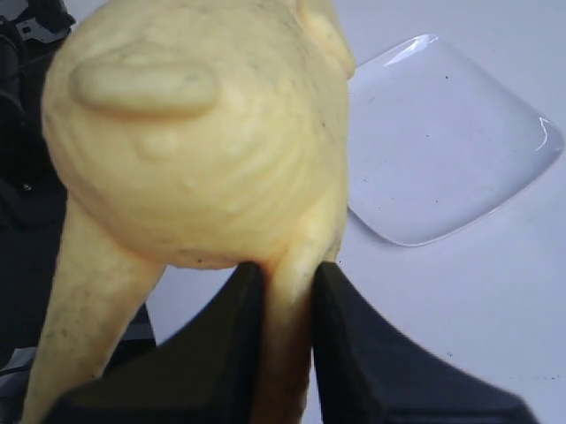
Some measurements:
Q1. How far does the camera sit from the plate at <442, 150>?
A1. Approx. 49.7 cm.

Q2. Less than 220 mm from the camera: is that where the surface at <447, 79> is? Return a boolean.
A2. False

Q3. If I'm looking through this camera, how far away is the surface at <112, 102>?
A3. Approx. 8.8 cm.

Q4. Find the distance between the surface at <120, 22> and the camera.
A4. Approx. 9.8 cm.

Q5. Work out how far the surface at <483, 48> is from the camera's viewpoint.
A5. Approx. 56.2 cm.

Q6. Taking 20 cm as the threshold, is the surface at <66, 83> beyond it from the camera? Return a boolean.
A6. False

